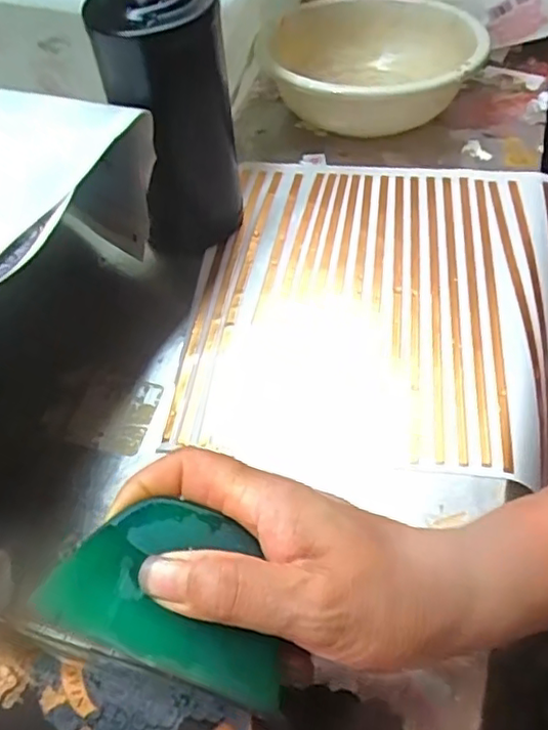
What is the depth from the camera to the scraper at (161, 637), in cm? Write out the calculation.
Edge pixels: (32, 595), (280, 698)
Real size across the line of sight ≈ 9.5 cm
Apparent size = √((280 - 32)² + (698 - 595)²) = 269 px
Focal length ≈ 640 px
Distance from the camera = focal length · real size / apparent size = 640 · 9.5 / 269 = 22.6 cm
